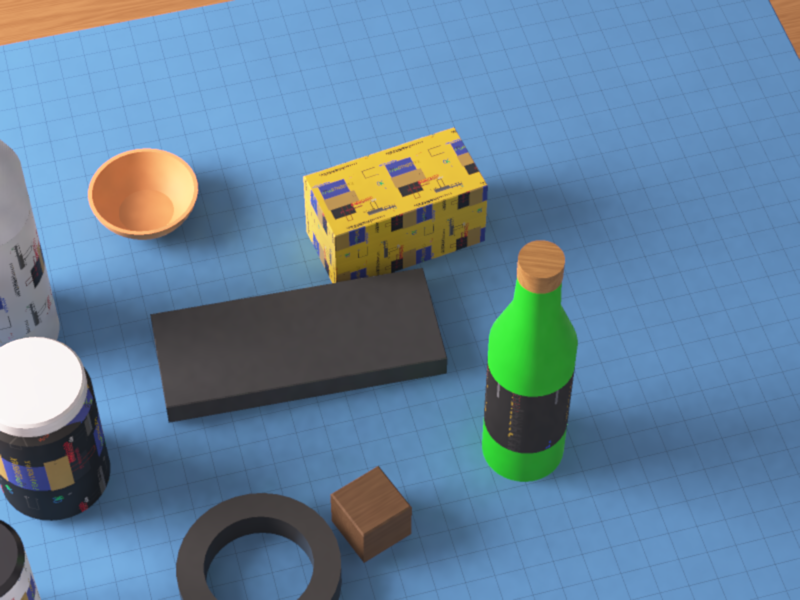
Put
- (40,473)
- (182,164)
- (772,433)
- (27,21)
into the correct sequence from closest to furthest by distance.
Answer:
(40,473), (772,433), (182,164), (27,21)

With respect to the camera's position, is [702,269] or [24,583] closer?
[24,583]

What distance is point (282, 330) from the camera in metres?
1.501

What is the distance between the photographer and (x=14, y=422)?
1.330m

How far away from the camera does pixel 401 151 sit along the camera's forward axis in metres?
1.538

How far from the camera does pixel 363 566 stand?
1.412 meters

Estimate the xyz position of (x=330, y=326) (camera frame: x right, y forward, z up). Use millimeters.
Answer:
(-52, 1503, -20)

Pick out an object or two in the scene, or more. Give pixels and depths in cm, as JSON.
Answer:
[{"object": "jar", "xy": [49, 431], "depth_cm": 133.9}]

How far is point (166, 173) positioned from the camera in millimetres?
1597

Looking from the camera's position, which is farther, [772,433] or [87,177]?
[87,177]

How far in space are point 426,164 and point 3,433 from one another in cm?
39.2

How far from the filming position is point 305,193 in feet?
5.044

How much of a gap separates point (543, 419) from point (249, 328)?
250 mm

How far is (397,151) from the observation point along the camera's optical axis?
1.538 m

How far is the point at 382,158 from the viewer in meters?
1.533

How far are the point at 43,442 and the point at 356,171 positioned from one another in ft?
1.103

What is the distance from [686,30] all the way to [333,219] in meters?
0.396

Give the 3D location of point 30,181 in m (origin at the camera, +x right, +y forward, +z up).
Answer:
(-0.296, 1.611, 0.095)
